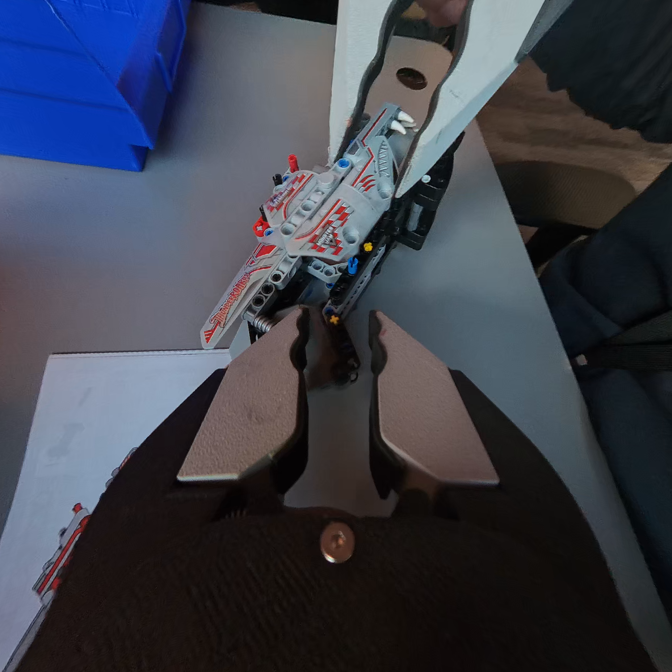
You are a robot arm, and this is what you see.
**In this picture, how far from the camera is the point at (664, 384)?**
Approx. 0.17 meters

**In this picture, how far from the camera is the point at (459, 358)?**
Approx. 0.21 meters

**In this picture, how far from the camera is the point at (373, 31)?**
Approx. 0.12 meters

